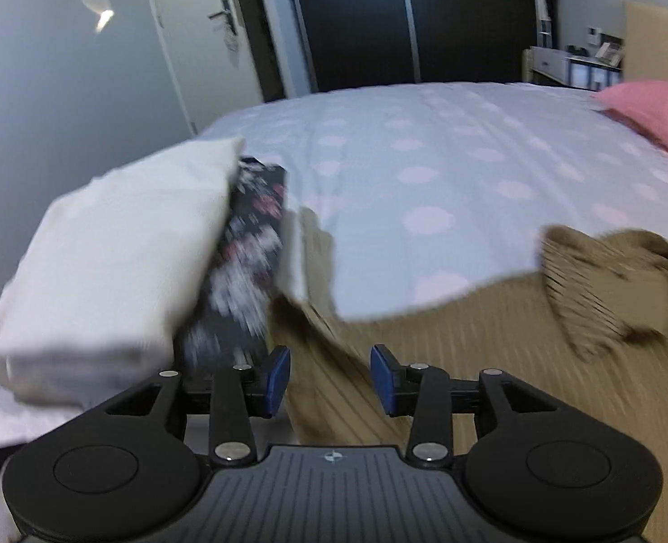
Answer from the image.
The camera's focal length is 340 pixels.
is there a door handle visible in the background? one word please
yes
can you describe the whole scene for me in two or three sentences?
a black gripper with blue tips is in front of a bed covered with a pale, dotted sheet. a brown ribbed garment is spread out on the right, and folded white and dark floral fabrics sit on the left. behind the bed there's a white door, some dark panels and a bit of furniture, with something pink at the right edge.
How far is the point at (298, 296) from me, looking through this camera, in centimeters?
29.5 cm
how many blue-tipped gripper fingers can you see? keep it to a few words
two fingers
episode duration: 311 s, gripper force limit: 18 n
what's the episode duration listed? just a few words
311 s
